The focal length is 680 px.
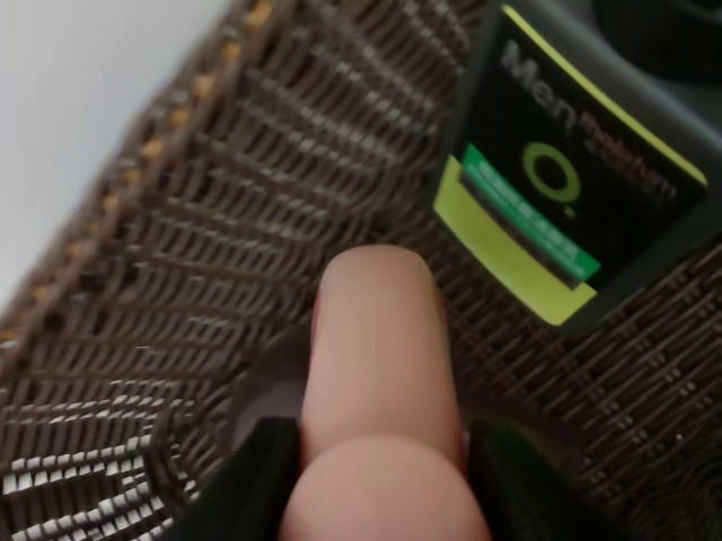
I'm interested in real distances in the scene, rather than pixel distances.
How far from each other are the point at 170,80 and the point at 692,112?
0.418 ft

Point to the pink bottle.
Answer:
[379, 361]

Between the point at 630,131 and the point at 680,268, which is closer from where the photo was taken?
the point at 630,131

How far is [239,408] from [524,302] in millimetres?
138

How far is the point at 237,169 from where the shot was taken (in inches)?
8.08

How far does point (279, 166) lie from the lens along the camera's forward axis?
0.695ft

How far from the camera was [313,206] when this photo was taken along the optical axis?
0.766ft

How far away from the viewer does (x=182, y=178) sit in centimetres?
19.8

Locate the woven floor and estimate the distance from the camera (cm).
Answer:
[170, 294], 23.6 cm

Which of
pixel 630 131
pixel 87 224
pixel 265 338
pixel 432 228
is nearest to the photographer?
pixel 630 131

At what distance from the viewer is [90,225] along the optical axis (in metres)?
0.200

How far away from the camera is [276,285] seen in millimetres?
258

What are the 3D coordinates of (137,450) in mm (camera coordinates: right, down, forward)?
(-95, 78, 295)

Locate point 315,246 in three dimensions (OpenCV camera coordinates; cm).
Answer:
(-1.7, -0.7, 25.0)

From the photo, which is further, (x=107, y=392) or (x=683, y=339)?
(x=107, y=392)

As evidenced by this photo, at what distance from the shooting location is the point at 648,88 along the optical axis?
0.116 m

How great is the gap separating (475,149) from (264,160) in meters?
0.070

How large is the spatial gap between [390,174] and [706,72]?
134 millimetres

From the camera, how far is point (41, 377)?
0.240 m
